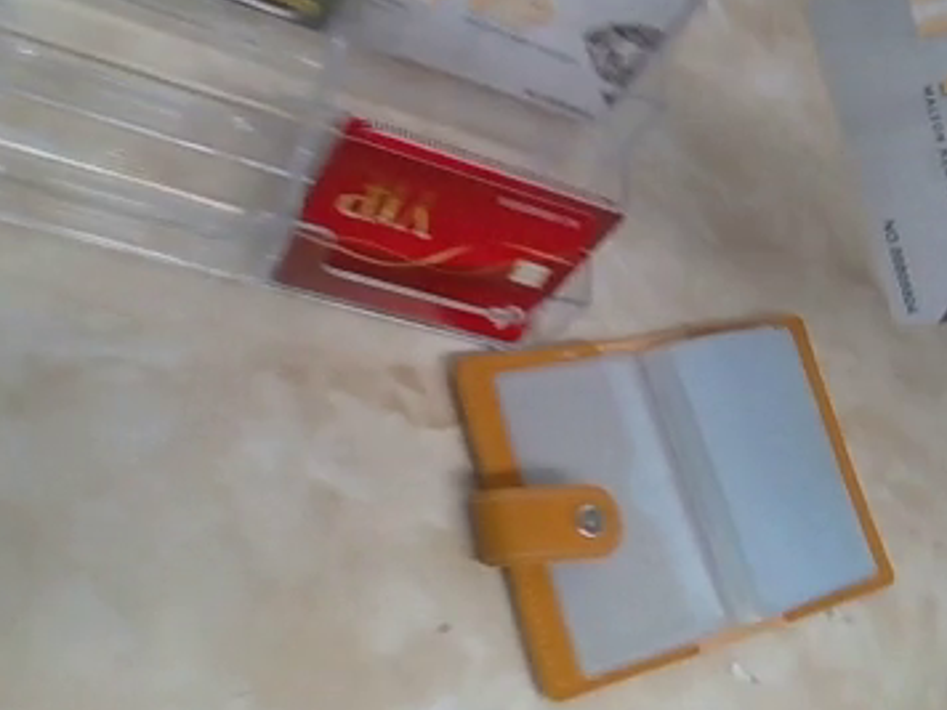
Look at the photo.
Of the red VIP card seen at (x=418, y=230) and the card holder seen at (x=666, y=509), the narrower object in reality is the red VIP card.
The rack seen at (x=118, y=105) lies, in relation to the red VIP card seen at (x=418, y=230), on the left side of it in the image.
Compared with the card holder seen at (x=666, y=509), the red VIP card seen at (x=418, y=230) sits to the left in the photo.
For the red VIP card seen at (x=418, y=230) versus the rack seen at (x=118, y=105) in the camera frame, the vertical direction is down.
